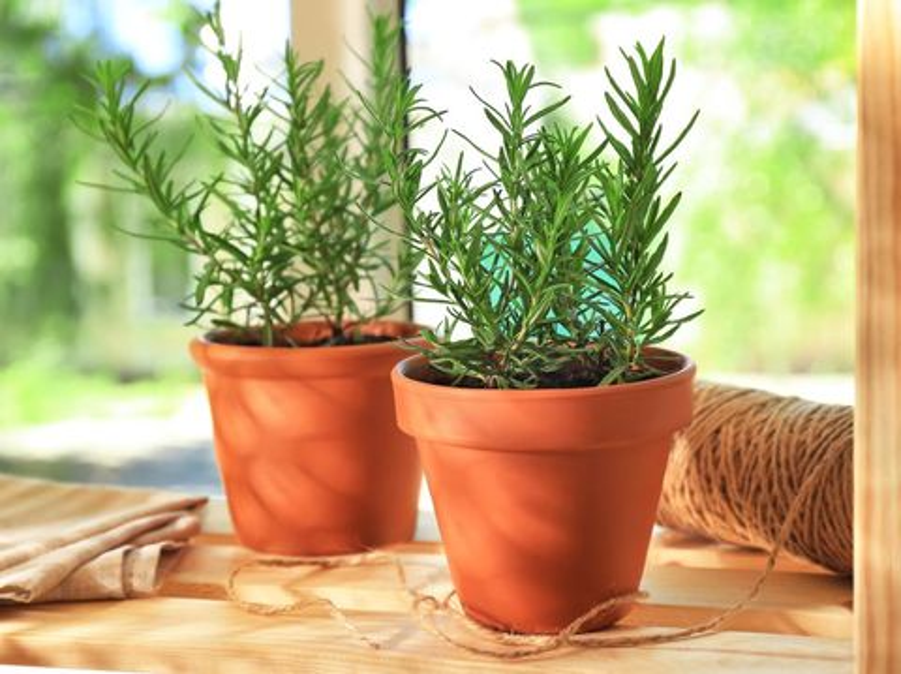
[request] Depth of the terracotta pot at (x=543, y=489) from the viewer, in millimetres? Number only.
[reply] 875
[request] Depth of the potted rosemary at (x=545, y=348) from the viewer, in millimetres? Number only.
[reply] 891
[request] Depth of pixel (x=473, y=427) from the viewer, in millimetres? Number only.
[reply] 871
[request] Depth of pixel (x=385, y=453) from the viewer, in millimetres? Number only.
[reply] 1015
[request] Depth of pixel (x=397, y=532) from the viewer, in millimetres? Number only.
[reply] 1035
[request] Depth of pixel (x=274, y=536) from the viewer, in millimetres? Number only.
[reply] 1024
